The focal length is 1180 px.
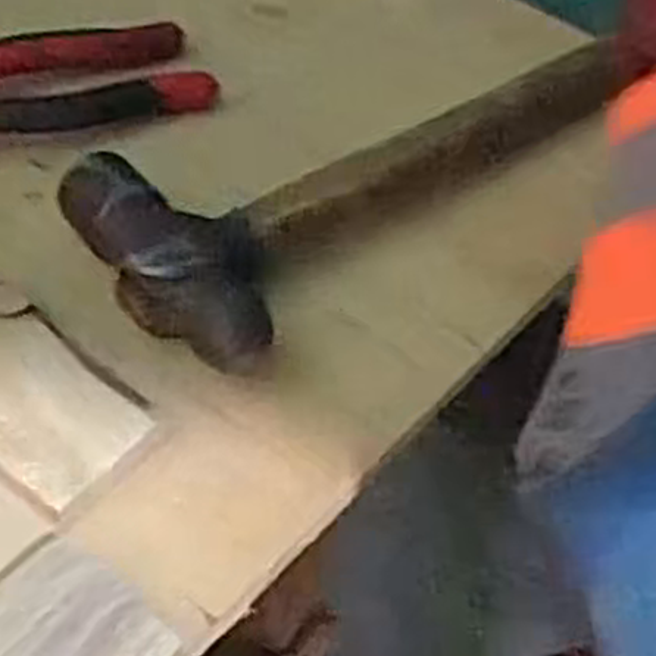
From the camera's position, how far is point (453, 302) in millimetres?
456

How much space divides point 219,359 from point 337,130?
0.531ft

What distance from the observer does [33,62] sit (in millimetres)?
505

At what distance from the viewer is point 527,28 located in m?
0.556

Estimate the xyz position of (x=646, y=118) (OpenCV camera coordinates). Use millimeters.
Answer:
(74, -49, 298)

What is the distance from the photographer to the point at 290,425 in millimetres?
408

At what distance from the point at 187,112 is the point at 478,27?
0.458ft

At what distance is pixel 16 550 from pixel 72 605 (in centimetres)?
3.1

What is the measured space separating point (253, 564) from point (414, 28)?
0.935 feet

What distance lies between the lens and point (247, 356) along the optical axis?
0.412m

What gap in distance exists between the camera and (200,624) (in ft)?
1.166

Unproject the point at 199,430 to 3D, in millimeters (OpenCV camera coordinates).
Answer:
(-44, 35, 397)

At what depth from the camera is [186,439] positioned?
15.47 inches

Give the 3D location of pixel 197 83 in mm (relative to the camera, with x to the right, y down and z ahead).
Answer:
(-56, -104, 510)

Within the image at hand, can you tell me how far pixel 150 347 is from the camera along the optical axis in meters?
0.421

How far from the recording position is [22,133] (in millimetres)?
482

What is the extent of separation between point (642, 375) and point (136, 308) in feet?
0.651
